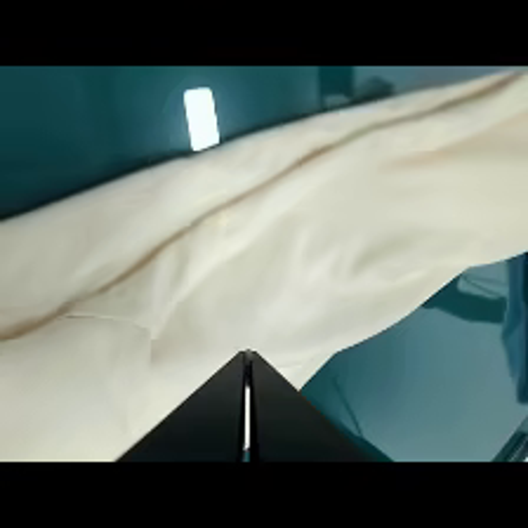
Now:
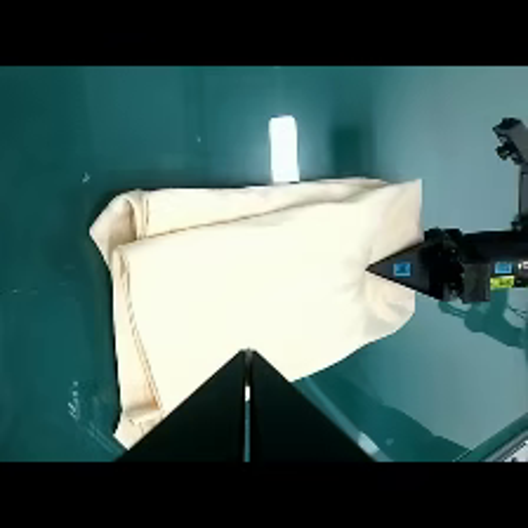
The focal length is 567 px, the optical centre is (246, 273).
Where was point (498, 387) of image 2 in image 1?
[483, 422]
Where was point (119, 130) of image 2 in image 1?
out of view
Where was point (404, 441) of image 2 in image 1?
out of view
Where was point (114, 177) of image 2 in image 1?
out of view
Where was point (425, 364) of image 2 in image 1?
[393, 430]
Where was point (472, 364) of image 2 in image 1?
[452, 405]
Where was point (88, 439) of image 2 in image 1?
out of view
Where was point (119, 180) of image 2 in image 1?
out of view
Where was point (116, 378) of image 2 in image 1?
out of view
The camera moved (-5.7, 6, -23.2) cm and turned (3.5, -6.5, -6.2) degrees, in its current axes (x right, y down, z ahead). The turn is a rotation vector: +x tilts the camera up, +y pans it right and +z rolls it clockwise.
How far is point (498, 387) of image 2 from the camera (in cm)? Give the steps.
Match in image 1: (483, 422)
Lens distortion: small
Corrected for the turn = (483, 422) rotated by (-3.5, 6.5, 6.2) degrees = (547, 500)
Shift in y = 500 - 387 = 113 px
Pixels from centre = 500 - 273 = 227 px
Depth = (focal length * move down - pixels from centre * move ahead) / shift = (567 * 6 - 227 * (-23.2)) / 113 = (3402 - (-5266.4)) / 113 = 8668.4 / 113 = 76.7 cm
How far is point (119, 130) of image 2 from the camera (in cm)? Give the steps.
Match in image 1: out of view, so can't triangulate
Estimated depth ~ 38.4 cm
